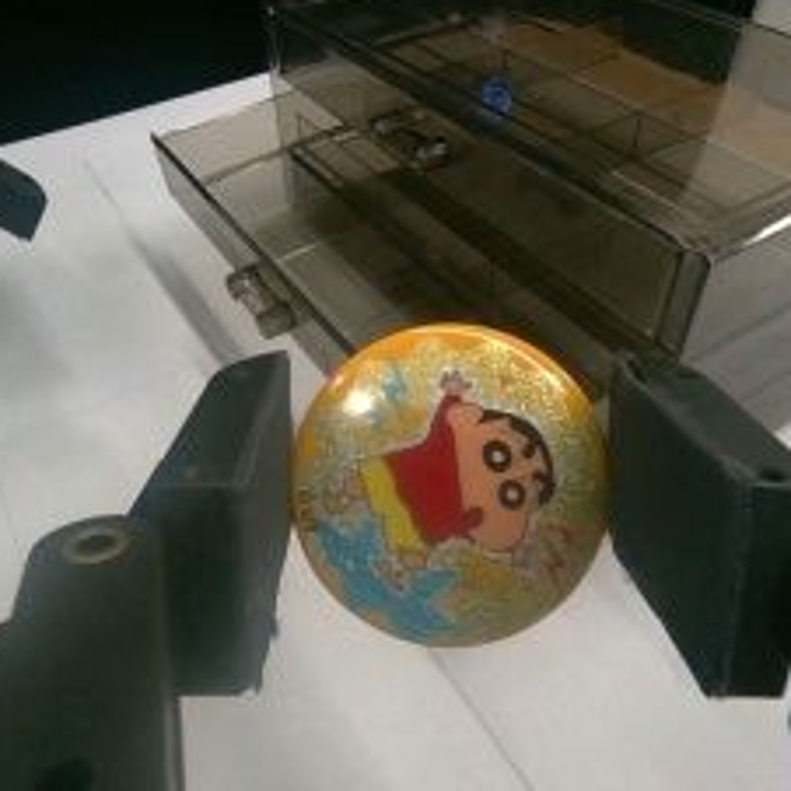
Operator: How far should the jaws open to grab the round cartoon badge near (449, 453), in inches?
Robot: 1.5 inches
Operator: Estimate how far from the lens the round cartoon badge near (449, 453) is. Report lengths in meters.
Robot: 0.087 meters
